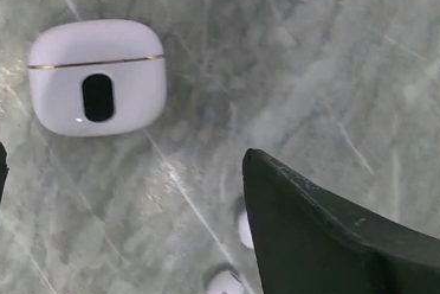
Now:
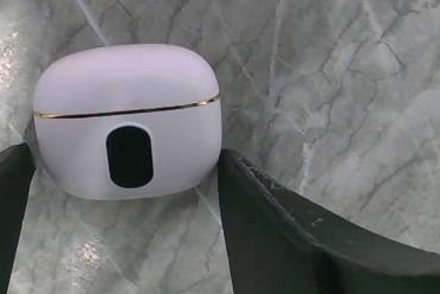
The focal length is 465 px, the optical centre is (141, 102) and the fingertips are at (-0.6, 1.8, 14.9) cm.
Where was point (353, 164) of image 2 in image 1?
[267, 118]
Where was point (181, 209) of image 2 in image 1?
[139, 154]
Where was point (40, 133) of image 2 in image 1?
[32, 81]
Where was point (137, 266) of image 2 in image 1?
[105, 204]
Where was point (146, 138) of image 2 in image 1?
[110, 83]
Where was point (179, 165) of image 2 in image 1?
[134, 106]
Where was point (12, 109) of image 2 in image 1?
[9, 73]
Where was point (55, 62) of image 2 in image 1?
[43, 32]
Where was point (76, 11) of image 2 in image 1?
out of view
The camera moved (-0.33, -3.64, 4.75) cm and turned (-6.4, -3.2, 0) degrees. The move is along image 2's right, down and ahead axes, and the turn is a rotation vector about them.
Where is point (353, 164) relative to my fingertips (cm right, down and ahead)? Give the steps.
Same point in image 1: (267, 118)
Lens distortion: small
With the camera's turn undone = (267, 118) rotated by (6.4, 3.2, 0) degrees = (296, 66)
Disparity in y = 66 - 164 = -98 px
Pixels from centre = 66 - 102 = -36 px
Depth = (focal length · move down - pixels from centre · move ahead) / disparity = (465 · (-3.64) - (-36) · 4.75) / (-98) = (-1692.6 - (-171)) / (-98) = -1521.6 / (-98) = 15.5 cm
Right of the camera = (x - centre x) · depth / focal length = (353 - 141) · 15.5 / 465 = 7.1 cm
Down from the camera = (y - centre y) · depth / focal length = (164 - 102) · 15.5 / 465 = 2.1 cm
Offset = (right, down, depth) - fingertips = (7.1, 2.1, 15.5) - (-0.6, 1.8, 14.9) = (7.7, 0.3, 0.6) cm
Between the fingers? no
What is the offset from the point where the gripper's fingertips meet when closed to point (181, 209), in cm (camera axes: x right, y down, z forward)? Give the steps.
Same point in image 1: (139, 154)
Lens distortion: small
With the camera's turn undone = (139, 154) rotated by (6.4, 3.2, 0) degrees = (165, 102)
Disparity in y = 102 - 209 = -107 px
Pixels from centre = 102 - 102 = 0 px
Depth = (focal length · move down - pixels from centre · move ahead) / disparity = (465 · (-3.64) - 0 · 4.75) / (-107) = (-1692.6 - 0) / (-107) = -1692.6 / (-107) = 15.8 cm
Right of the camera = (x - centre x) · depth / focal length = (181 - 141) · 15.8 / 465 = 1.4 cm
Down from the camera = (y - centre y) · depth / focal length = (209 - 102) · 15.8 / 465 = 3.6 cm
Offset = (right, down, depth) - fingertips = (1.4, 3.6, 15.8) - (-0.6, 1.8, 14.9) = (2.0, 1.8, 0.9) cm
Between the fingers? no
